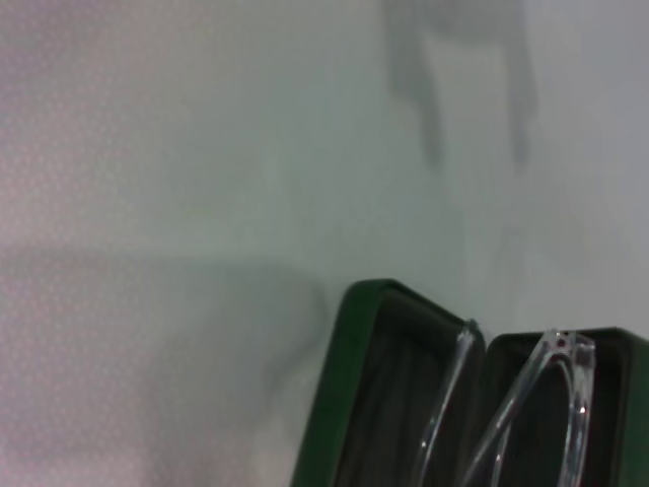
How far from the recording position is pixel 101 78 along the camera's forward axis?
16.1 cm

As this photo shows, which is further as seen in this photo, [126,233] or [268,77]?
[268,77]

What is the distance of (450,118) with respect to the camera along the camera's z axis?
26.0cm

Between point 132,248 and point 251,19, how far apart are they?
0.273ft

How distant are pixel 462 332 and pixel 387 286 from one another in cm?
4.2

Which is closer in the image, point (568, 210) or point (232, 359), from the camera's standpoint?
point (232, 359)

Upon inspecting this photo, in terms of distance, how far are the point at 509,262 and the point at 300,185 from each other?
0.124 metres

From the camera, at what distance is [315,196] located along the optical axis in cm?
20.5

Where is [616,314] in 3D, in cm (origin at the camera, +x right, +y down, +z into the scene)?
(16.2, 3.9, 35.3)

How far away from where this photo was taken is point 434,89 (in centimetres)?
25.4

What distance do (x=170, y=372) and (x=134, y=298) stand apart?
22 mm

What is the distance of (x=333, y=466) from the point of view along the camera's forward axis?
178 mm

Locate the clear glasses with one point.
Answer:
[554,391]

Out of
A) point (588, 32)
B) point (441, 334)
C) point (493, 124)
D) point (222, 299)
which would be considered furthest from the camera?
point (588, 32)

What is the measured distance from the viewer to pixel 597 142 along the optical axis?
35.5 cm

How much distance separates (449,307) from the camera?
247mm

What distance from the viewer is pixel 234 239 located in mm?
182

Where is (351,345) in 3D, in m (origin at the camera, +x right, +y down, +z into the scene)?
(0.006, 0.032, 0.194)
